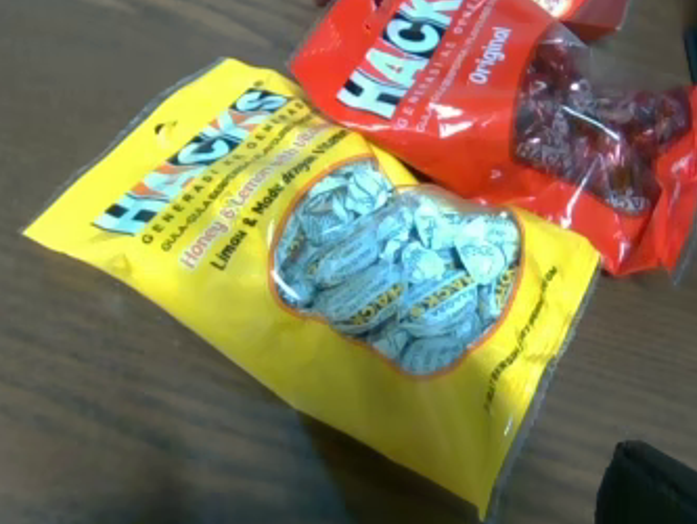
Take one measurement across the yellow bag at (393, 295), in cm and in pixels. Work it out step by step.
Physical size: about 16.1 cm
Endpoints: (123, 136), (543, 384)
Apparent size = sqrt((543 - 123)^2 + (384 - 136)^2) = 488 px
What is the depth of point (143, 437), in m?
0.20
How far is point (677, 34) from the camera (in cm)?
35.2
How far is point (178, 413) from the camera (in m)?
0.20
